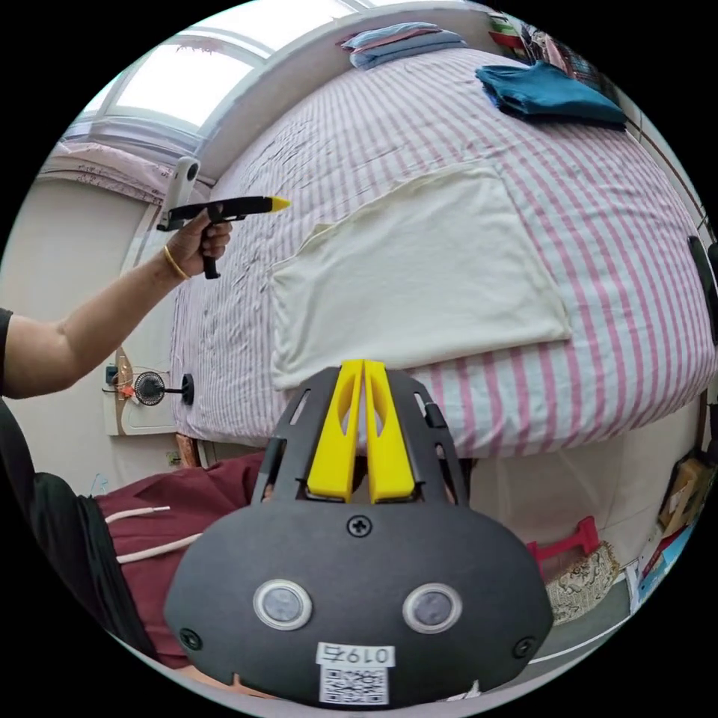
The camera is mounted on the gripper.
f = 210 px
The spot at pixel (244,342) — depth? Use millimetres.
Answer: 546 millimetres
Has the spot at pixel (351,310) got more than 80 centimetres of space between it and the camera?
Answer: no
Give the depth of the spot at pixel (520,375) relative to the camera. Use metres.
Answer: 0.195 metres
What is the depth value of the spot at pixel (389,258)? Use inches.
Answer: 11.5 inches
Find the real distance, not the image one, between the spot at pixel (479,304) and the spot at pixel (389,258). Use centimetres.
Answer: 15.0 centimetres
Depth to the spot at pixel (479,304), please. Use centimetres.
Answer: 22.2 centimetres
